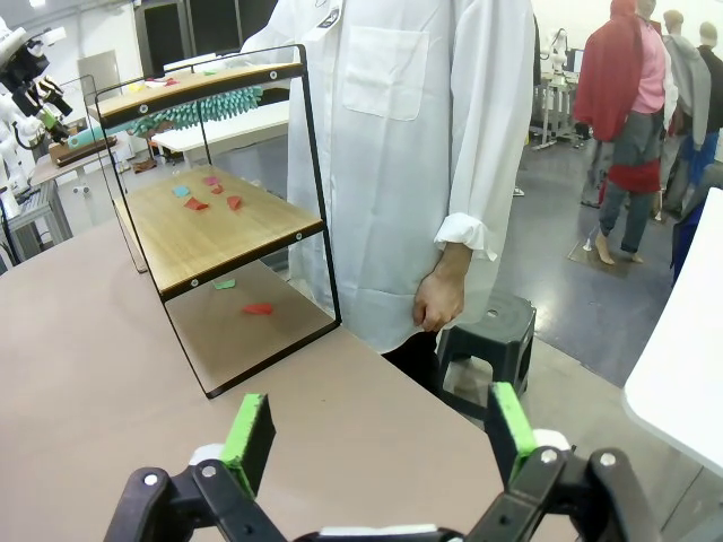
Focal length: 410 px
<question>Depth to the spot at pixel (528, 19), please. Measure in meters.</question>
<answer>I'd say 0.428 meters.</answer>
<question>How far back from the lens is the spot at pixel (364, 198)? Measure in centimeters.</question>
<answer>I'd estimate 61.2 centimeters.</answer>
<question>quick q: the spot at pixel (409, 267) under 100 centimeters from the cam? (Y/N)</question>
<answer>Y.</answer>
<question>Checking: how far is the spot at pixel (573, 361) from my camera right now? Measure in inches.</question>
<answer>Its depth is about 59.4 inches.</answer>
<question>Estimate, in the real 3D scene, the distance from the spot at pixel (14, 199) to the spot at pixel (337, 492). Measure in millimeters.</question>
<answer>They're about 2401 millimeters apart.</answer>
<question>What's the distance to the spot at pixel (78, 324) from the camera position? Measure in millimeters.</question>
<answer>601 millimeters, roughly.</answer>
